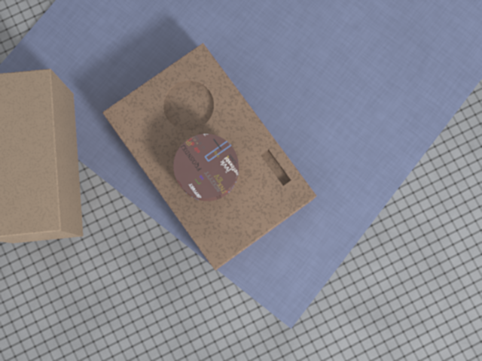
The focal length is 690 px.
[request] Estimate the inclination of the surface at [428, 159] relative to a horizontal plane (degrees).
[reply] 1
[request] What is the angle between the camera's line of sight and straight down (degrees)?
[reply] 8
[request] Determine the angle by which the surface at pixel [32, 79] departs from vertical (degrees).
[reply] 90
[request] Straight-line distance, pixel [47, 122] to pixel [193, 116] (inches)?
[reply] 4
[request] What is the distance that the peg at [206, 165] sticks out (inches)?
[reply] 1
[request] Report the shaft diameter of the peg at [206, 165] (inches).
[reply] 2
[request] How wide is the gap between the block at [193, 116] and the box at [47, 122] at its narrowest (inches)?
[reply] 1
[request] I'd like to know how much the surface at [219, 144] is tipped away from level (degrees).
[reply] 0
